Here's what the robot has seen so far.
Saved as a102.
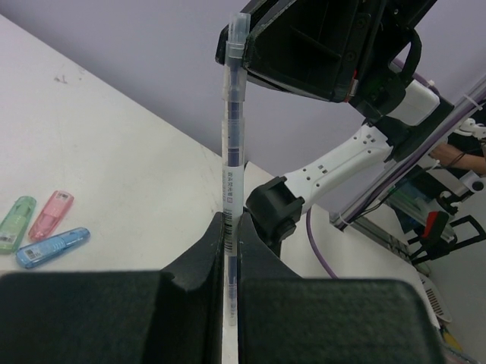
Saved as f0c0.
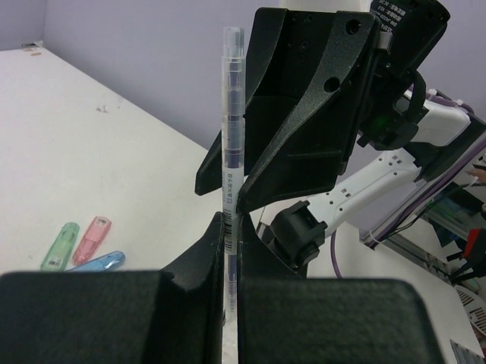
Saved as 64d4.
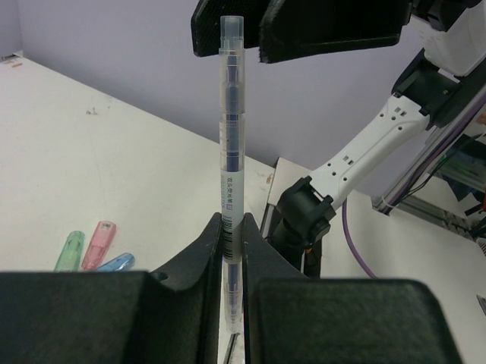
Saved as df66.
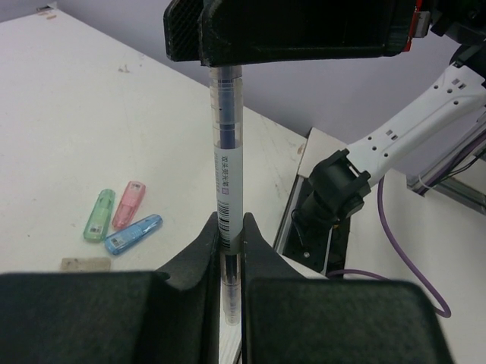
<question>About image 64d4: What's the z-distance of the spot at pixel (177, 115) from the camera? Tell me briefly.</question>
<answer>77.6 cm, roughly.</answer>
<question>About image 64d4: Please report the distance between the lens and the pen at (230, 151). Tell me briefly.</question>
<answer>The pen at (230, 151) sits about 11.8 cm away.</answer>
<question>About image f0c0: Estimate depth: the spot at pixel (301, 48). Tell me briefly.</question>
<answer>About 17.7 cm.</answer>
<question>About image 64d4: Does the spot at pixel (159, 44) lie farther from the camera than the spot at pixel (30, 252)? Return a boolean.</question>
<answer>true</answer>
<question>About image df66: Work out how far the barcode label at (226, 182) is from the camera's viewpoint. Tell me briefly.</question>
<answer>Somewhere near 10.0 cm.</answer>
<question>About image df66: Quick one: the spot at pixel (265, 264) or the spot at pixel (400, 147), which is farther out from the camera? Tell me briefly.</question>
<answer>The spot at pixel (400, 147) is deeper.</answer>
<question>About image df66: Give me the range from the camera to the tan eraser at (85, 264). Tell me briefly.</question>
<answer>36.1 cm.</answer>
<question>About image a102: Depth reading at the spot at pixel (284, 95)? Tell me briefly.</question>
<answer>69.6 cm or so.</answer>
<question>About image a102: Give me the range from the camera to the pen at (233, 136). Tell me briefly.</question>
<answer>Approximately 12.6 cm.</answer>
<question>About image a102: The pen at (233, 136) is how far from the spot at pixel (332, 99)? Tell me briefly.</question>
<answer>They're about 8.1 cm apart.</answer>
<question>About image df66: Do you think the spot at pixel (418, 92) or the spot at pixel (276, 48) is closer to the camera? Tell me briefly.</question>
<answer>The spot at pixel (276, 48), by the look of it.</answer>
